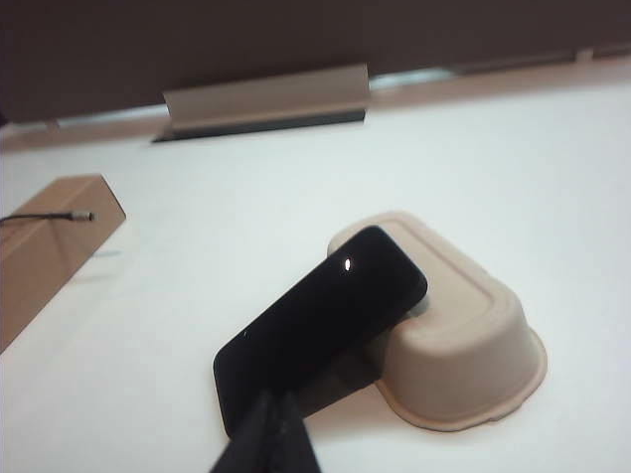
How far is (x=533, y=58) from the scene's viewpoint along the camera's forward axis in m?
0.700

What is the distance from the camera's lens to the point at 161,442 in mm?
310

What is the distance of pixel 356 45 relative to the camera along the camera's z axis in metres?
0.719

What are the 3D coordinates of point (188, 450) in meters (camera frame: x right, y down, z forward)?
(-0.084, 0.141, 0.301)

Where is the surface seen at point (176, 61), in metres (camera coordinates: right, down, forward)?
(-0.243, -0.306, 0.795)

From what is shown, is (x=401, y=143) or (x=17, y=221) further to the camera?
(x=401, y=143)

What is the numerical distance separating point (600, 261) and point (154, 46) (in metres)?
0.746

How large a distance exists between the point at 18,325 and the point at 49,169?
1.410 ft

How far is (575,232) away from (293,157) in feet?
1.185

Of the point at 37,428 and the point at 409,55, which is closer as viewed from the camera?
the point at 37,428

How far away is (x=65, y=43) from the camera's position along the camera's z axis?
2.670 ft

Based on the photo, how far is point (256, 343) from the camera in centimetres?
32.2

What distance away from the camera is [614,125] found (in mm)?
515

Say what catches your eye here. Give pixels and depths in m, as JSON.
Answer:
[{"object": "beige tray", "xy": [474, 346], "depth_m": 0.260}]

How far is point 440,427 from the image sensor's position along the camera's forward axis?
275 millimetres

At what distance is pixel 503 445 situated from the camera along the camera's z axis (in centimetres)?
26.1

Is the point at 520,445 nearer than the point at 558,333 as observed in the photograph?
Yes

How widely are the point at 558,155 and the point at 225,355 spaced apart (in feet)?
1.329
